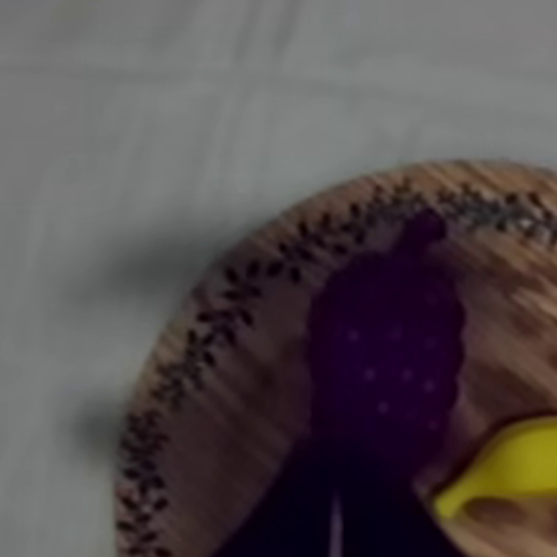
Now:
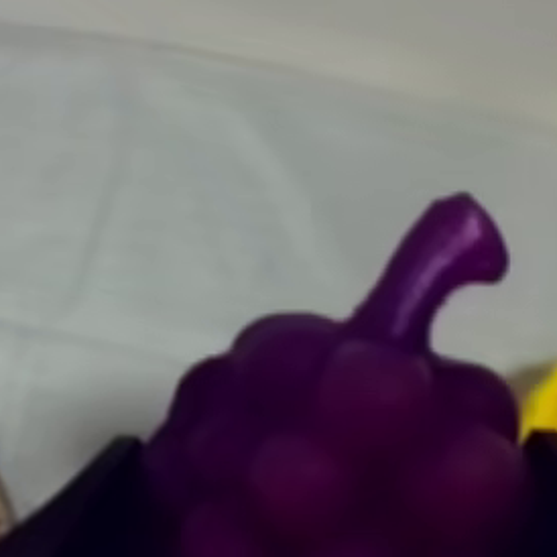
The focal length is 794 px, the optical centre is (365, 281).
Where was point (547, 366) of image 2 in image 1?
out of view
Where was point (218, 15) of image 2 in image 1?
out of view
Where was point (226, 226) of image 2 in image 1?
out of view
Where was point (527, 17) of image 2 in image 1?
out of view
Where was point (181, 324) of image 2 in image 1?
out of view
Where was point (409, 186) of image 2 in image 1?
out of view
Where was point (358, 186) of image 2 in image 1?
out of view
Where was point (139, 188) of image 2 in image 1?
out of view
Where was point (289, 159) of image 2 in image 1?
out of view
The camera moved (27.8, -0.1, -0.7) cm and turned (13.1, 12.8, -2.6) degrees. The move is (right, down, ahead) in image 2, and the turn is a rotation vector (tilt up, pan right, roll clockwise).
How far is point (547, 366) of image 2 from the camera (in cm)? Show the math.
In image 1: out of view, so can't triangulate
Depth ≈ 43.3 cm
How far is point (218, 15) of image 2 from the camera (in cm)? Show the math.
In image 1: out of view, so can't triangulate
Depth ≈ 46.3 cm
